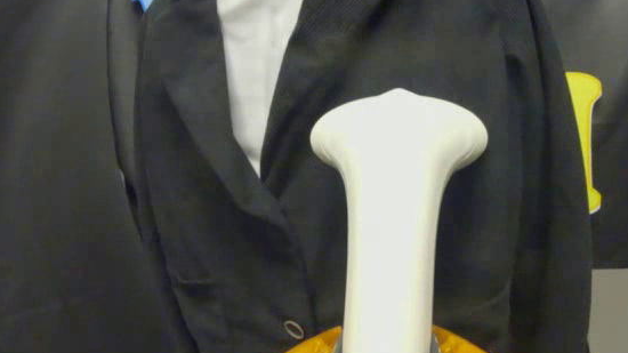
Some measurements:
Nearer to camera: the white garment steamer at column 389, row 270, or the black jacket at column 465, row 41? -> Out of the white garment steamer at column 389, row 270 and the black jacket at column 465, row 41, closest to the camera is the white garment steamer.
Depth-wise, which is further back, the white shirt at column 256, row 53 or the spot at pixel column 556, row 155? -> As for the white shirt at column 256, row 53 and the spot at pixel column 556, row 155, the farther away is the white shirt at column 256, row 53.
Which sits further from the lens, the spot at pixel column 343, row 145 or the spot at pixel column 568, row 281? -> Out of the spot at pixel column 568, row 281 and the spot at pixel column 343, row 145, the one further from the camera is the spot at pixel column 568, row 281.
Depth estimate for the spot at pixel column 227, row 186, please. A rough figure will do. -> From the lens, the spot at pixel column 227, row 186 is about 29 centimetres away.
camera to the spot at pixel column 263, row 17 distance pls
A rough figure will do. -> Along the camera's viewing axis, the spot at pixel column 263, row 17 is 30 centimetres out.
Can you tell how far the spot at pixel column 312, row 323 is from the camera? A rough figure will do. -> The estimated depth of the spot at pixel column 312, row 323 from the camera is 30 centimetres.
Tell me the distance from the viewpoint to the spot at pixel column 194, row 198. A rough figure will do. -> Seen from the camera, the spot at pixel column 194, row 198 lies at a depth of 33 centimetres.
